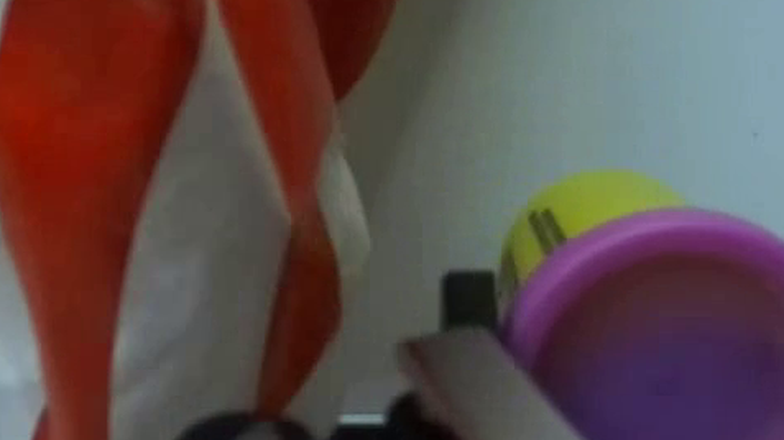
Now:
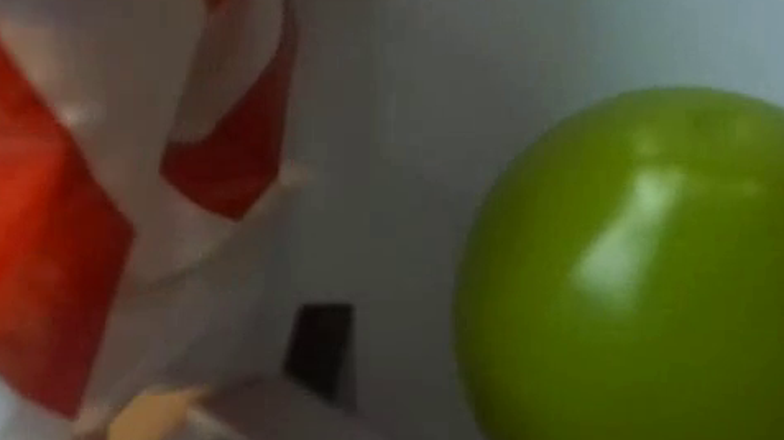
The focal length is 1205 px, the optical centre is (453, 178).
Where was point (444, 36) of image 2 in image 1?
[333, 424]
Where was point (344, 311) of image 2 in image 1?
on the gripper
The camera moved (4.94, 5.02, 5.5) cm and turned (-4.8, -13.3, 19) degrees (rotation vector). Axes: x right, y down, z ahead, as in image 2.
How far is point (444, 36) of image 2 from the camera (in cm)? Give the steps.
Same point in image 1: (333, 424)
Lens distortion: small
Corrected for the turn = (333, 424) rotated by (4.8, 13.3, -19) degrees = (679, 303)
Disparity in y = 303 - 36 = 267 px
Pixels from centre = 303 - 178 = 125 px
Depth = (focal length × move down - pixels from centre × move ahead) / disparity = (1205 × 5.02 - 125 × 5.5) / 267 = (6049.1 - 687.5) / 267 = 5361.6 / 267 = 20.1 cm
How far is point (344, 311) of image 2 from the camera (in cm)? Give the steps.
Same point in image 1: it moves with the camera, so can't triangulate
Estimated depth ≈ 15.2 cm
